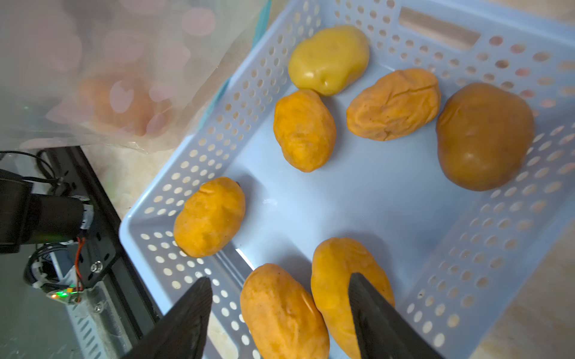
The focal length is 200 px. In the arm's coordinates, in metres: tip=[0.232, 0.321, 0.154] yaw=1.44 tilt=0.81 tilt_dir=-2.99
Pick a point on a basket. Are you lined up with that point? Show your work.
Basket: pixel (389, 202)
Going straight down, the gripper lands at: (310, 265)
Offset right in the picture ≈ 0.078 m
Offset up in the picture ≈ 0.057 m
Picture right, in the arm's axes = (cos(yaw), sin(yaw)) = (cos(1.44), sin(1.44)) = (0.130, 0.991)
Picture up, in the arm's axes = (-sin(yaw), cos(yaw)) = (-0.991, 0.130)
Move = offset right * picture right + offset up * picture up = 0.078 * (0.130, 0.991) + 0.057 * (-0.991, 0.130) = (-0.046, 0.085) m
Goal = tip + move = (0.232, 0.321) + (-0.046, 0.085) = (0.186, 0.406) m
Length of the move = sqrt((-0.046)^2 + 0.085^2) = 0.097 m
Lined up (within 0.02 m)? 0.097 >= 0.02, so no
